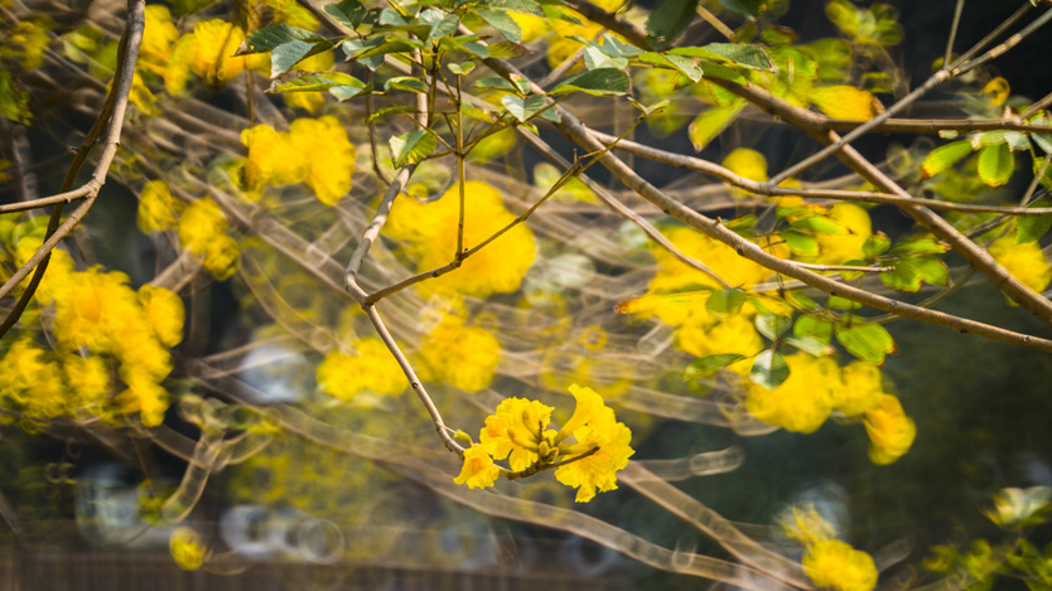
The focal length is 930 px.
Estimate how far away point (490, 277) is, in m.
0.801
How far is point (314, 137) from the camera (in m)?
0.813
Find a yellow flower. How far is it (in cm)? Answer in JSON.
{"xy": [479, 226], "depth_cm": 80.9}
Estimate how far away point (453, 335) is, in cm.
86.1
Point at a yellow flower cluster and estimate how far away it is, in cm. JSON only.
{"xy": [95, 349], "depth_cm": 87.5}
